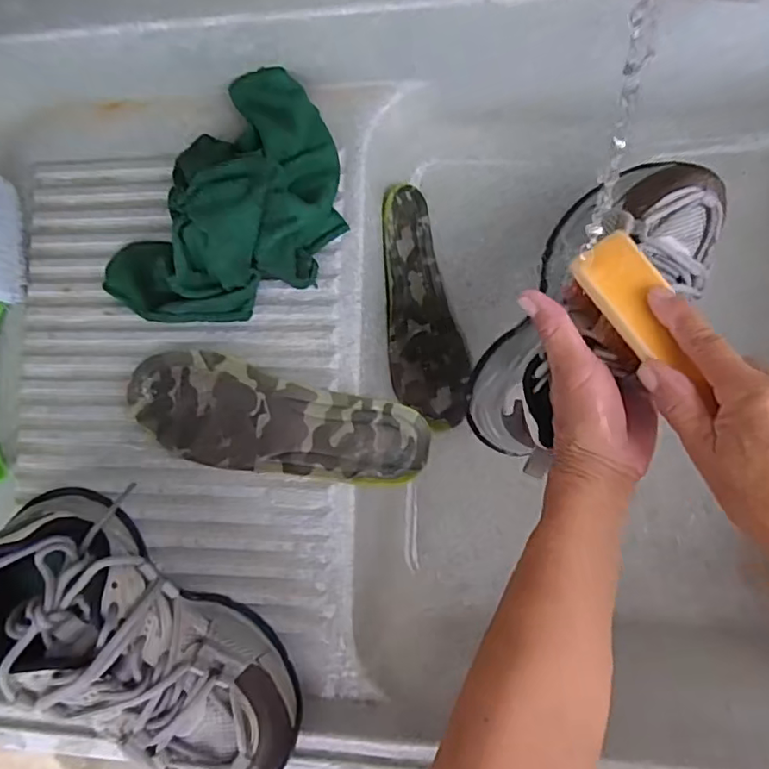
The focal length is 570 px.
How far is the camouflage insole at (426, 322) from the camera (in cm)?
52.4
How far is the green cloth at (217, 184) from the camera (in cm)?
39.5
